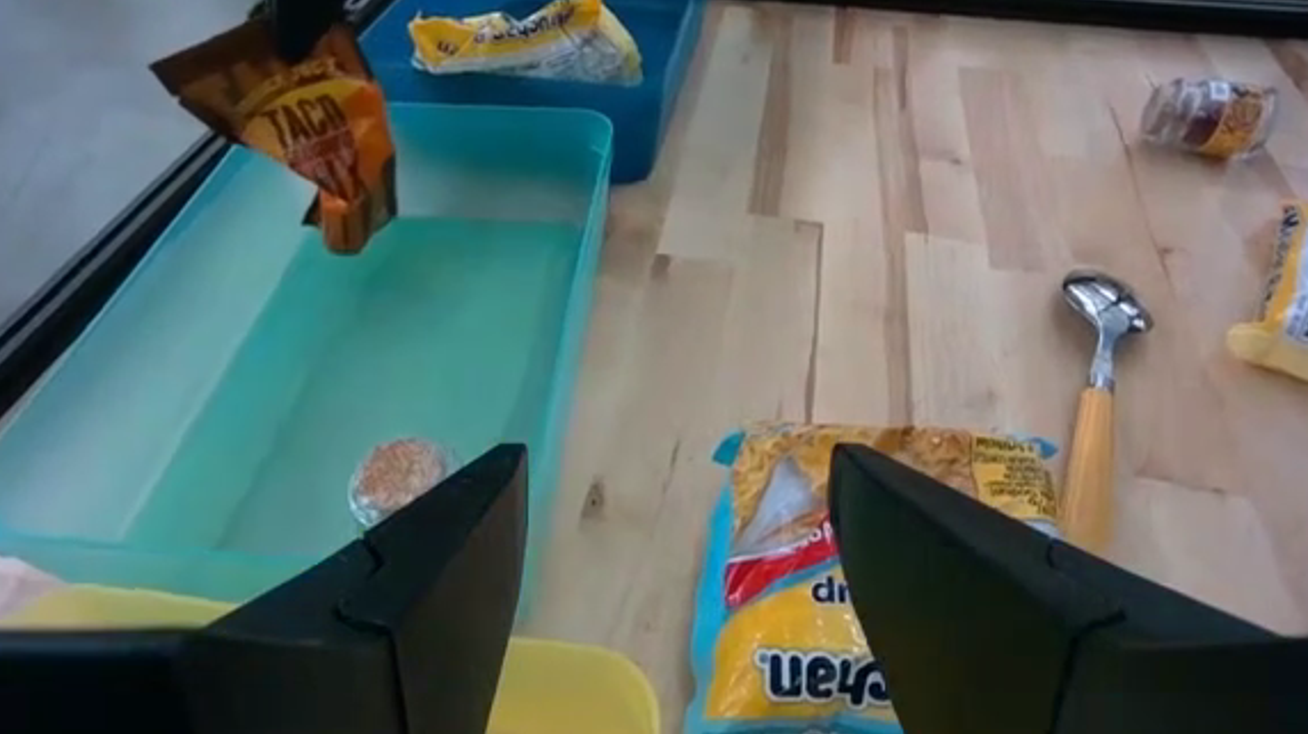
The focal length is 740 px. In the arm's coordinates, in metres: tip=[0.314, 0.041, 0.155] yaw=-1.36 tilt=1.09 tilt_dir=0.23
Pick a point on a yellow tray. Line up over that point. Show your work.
Yellow tray: pixel (577, 700)
Spot straight below the gripper: (669, 712)
Offset right in the picture ≈ -0.026 m
Offset up in the picture ≈ 0.011 m
Picture right, in the arm's axes = (cos(yaw), sin(yaw)) = (cos(-1.36), sin(-1.36)) = (0.209, -0.978)
Picture up, in the arm's axes = (-sin(yaw), cos(yaw)) = (0.978, 0.209)
Move = offset right × picture right + offset up × picture up = -0.026 × (0.209, -0.978) + 0.011 × (0.978, 0.209) = (0.005, 0.028) m
Target = tip + move = (0.314, 0.041) + (0.005, 0.028) = (0.319, 0.069) m
Distance to move = √(0.005² + 0.028²) = 0.028 m
Already lined up (within 0.02 m)? 0.028 ≥ 0.02, so no
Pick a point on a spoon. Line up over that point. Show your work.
Spoon: pixel (1101, 298)
Spot straight below the gripper: (669, 712)
Offset right in the picture ≈ 0.218 m
Offset up in the picture ≈ 0.199 m
Picture right, in the arm's axes = (cos(yaw), sin(yaw)) = (cos(-1.36), sin(-1.36)) = (0.209, -0.978)
Picture up, in the arm's axes = (-sin(yaw), cos(yaw)) = (0.978, 0.209)
Move = offset right × picture right + offset up × picture up = 0.218 × (0.209, -0.978) + 0.199 × (0.978, 0.209) = (0.240, -0.172) m
Target = tip + move = (0.314, 0.041) + (0.240, -0.172) = (0.554, -0.131) m
Distance to move = √(0.240² + (-0.172)²) = 0.295 m
Already lined up (within 0.02 m)? 0.295 ≥ 0.02, so no
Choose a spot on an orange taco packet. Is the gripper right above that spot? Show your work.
Orange taco packet: pixel (302, 110)
Spot straight below the gripper: (669, 712)
Offset right in the picture ≈ -0.152 m
Offset up in the picture ≈ 0.235 m
Picture right, in the arm's axes = (cos(yaw), sin(yaw)) = (cos(-1.36), sin(-1.36)) = (0.209, -0.978)
Picture up, in the arm's axes = (-sin(yaw), cos(yaw)) = (0.978, 0.209)
Move = offset right × picture right + offset up × picture up = -0.152 × (0.209, -0.978) + 0.235 × (0.978, 0.209) = (0.198, 0.198) m
Target = tip + move = (0.314, 0.041) + (0.198, 0.198) = (0.512, 0.239) m
Distance to move = √(0.198² + 0.198²) = 0.280 m
Lined up (within 0.02 m)? 0.280 ≥ 0.02, so no
